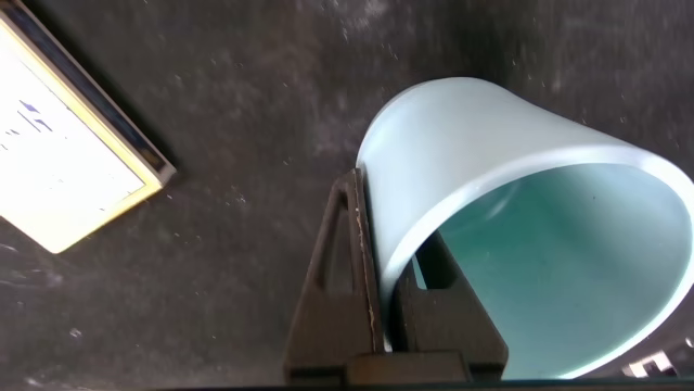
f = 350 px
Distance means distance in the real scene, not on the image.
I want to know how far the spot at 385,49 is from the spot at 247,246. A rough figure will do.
I get 5 inches.
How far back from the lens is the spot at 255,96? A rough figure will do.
6 inches, roughly.
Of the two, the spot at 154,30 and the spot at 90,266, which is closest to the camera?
the spot at 154,30
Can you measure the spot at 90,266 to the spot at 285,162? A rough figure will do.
Just about 5 inches.
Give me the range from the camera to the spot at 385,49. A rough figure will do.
6 inches, roughly.
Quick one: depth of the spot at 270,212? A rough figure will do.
7 inches, roughly.
